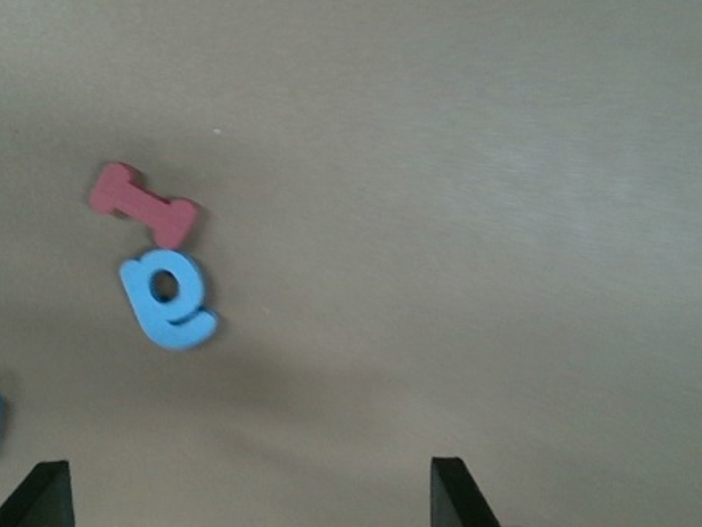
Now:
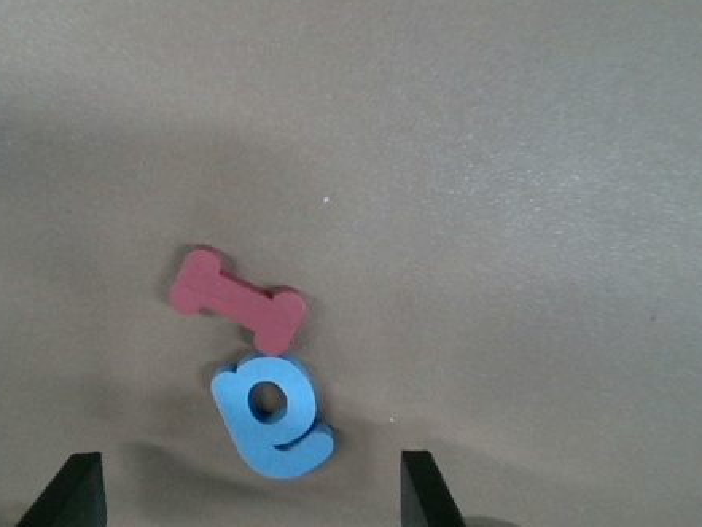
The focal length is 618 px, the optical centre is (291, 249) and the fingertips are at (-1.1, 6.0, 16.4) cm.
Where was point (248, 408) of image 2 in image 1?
[148, 290]
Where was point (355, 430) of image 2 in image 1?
[236, 317]
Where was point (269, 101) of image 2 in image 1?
[175, 51]
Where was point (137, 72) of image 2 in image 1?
[73, 24]
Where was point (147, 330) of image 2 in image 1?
[73, 226]
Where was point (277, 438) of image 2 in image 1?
[170, 315]
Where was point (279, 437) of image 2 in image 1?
[172, 314]
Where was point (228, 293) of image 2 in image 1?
[135, 199]
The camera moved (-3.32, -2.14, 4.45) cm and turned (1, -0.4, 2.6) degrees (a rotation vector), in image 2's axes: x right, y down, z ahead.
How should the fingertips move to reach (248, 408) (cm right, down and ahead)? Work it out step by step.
Match in image 1: (148, 290)
Lens distortion: small
Without the rotation = (148, 290) rotated by (-1, 0.4, -2.6) degrees = (155, 307)
Disparity in y = 307 - 408 = -101 px
Pixels from centre = 307 - 249 = 58 px
Depth = (focal length * move down - pixels from centre * move ahead) / disparity = (618 * (-2.14) - 58 * 4.45) / (-101) = (-1322.52 - 258.1) / (-101) = -1580.62 / (-101) = 15.6 cm
Right of the camera = (x - centre x) * depth / focal length = (248 - 291) * 15.6 / 618 = -1.1 cm
Down from the camera = (y - centre y) * depth / focal length = (408 - 249) * 15.6 / 618 = 4.0 cm
From the fingertips = (right, down, depth) - fingertips = (-1.1, 4.0, 15.6) - (-1.1, 6.0, 16.4) = (0.0, -2.0, -0.8) cm
Is that point where the fingertips would close? no
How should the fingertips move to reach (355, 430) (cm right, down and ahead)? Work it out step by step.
Match in image 1: (236, 317)
Lens distortion: small
Without the rotation = (236, 317) rotated by (-1, 0.4, -2.6) degrees = (244, 330)
Disparity in x = 244 - 355 = -111 px
Pixels from centre = 244 - 291 = -47 px
Depth = (focal length * move right - pixels from centre * move ahead) / disparity = (618 * (-3.32) - (-47) * 4.45) / (-111) = (-2051.76 - (-209.15)) / (-111) = -1842.61 / (-111) = 16.6 cm
Right of the camera = (x - centre x) * depth / focal length = (355 - 291) * 16.6 / 618 = 1.7 cm
Down from the camera = (y - centre y) * depth / focal length = (430 - 249) * 16.6 / 618 = 4.9 cm
From the fingertips = (right, down, depth) - fingertips = (1.7, 4.9, 16.6) - (-1.1, 6.0, 16.4) = (2.8, -1.1, 0.2) cm
Is that point where the fingertips would close? maybe
